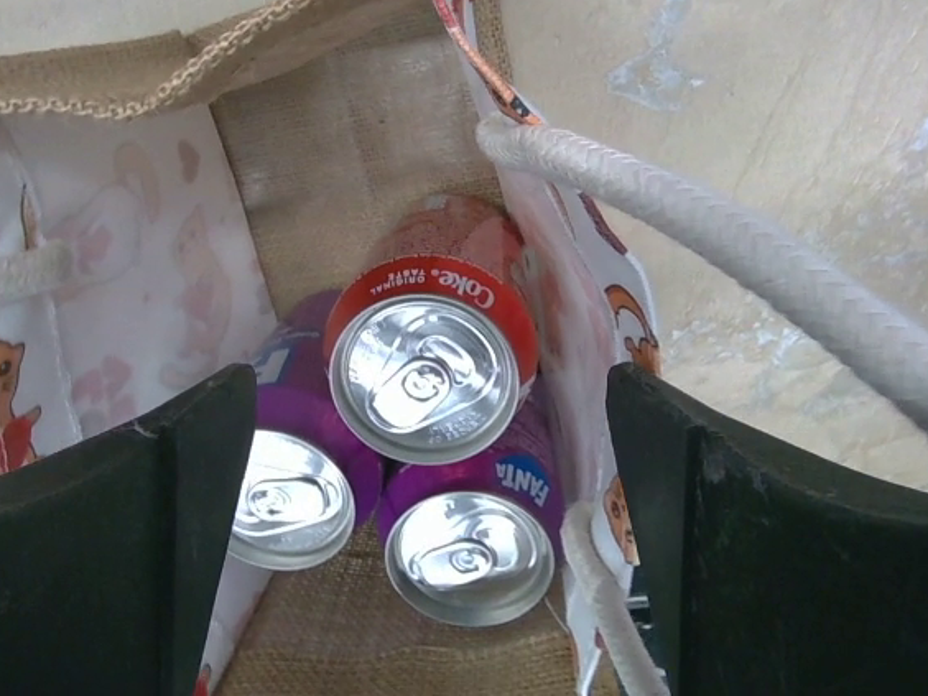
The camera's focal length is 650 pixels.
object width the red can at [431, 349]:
0.058 m
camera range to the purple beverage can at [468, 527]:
0.202 m
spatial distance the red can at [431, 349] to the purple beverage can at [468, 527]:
0.062 m
